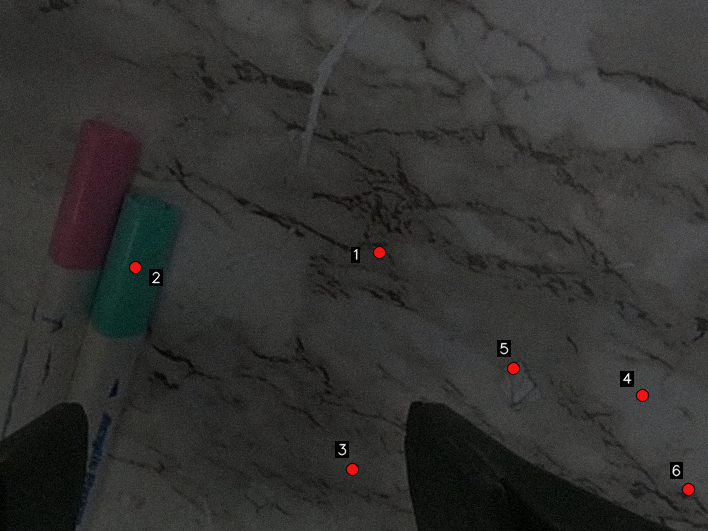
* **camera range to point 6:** 18.2 cm
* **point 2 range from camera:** 15.3 cm
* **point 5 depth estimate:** 17.2 cm
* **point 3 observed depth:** 17.6 cm
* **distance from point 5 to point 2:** 8.9 cm
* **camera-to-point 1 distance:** 16.3 cm
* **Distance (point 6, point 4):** 3.0 cm
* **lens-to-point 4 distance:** 17.5 cm
